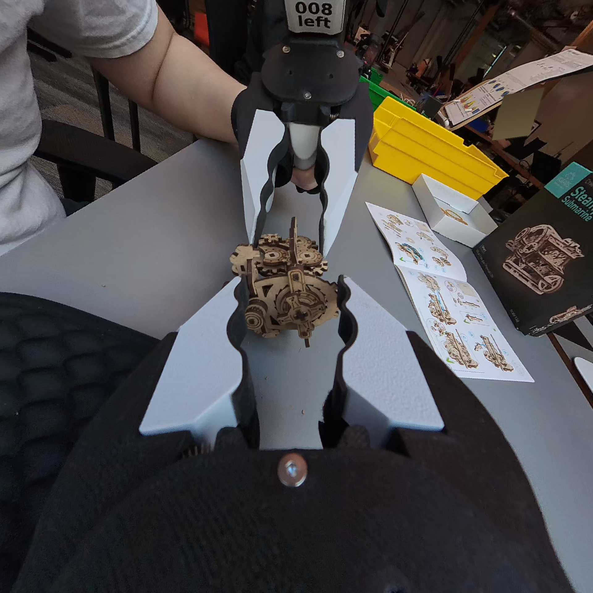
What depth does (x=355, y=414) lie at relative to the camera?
0.071 m

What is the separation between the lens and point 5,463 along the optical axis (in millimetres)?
96

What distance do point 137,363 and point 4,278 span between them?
10.5cm

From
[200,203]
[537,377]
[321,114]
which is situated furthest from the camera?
[537,377]

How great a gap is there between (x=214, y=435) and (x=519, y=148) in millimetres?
4168

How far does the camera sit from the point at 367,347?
0.085 meters

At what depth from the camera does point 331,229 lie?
17.6 cm

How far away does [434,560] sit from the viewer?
40mm

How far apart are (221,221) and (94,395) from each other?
18.6cm

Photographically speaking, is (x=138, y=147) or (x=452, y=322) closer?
(x=452, y=322)

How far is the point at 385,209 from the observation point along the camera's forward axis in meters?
0.438

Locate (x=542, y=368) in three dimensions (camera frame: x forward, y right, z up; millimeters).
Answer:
(314, 310, -91)

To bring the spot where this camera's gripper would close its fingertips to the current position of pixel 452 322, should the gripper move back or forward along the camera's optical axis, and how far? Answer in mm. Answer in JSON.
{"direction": "forward", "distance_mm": 147}

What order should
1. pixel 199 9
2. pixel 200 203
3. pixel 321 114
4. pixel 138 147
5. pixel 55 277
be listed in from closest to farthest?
pixel 55 277, pixel 321 114, pixel 200 203, pixel 138 147, pixel 199 9

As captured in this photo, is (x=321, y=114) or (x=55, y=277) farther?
(x=321, y=114)

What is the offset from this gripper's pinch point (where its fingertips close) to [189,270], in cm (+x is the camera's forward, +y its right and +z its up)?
(5.1, -8.6, 0.8)

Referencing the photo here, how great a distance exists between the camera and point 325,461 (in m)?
0.051

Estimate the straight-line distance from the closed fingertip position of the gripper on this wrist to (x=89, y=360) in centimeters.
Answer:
11.5

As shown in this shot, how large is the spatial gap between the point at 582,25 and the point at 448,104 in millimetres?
6111

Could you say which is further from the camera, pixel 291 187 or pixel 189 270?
pixel 291 187

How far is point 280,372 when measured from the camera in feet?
0.592

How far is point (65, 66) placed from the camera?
5.642 ft

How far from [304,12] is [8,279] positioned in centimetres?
25.3

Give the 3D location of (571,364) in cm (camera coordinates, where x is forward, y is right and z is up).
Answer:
(34.8, 38.5, -9.5)

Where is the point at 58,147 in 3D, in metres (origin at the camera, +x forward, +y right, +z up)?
(0.377, -0.361, 0.226)

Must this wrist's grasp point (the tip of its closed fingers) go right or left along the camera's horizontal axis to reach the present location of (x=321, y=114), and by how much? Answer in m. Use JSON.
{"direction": "right", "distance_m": 0.020}

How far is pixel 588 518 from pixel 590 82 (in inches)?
279.36
